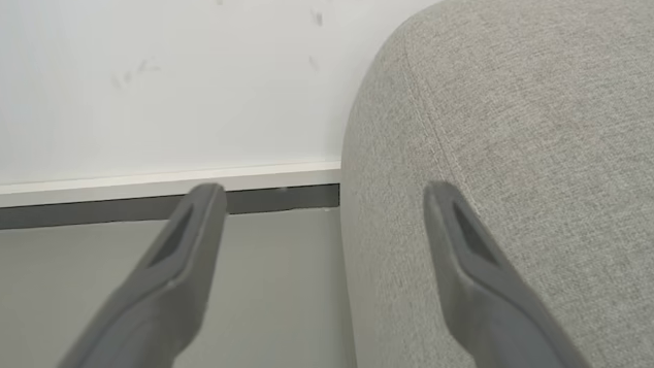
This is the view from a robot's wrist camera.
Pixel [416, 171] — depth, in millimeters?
235 mm
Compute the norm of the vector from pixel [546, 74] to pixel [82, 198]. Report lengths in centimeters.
54.5 cm
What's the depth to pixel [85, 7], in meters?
0.459 m
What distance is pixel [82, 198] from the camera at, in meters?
0.602 m
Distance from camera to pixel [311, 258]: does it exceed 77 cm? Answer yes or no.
no
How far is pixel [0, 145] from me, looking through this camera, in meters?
0.559 m
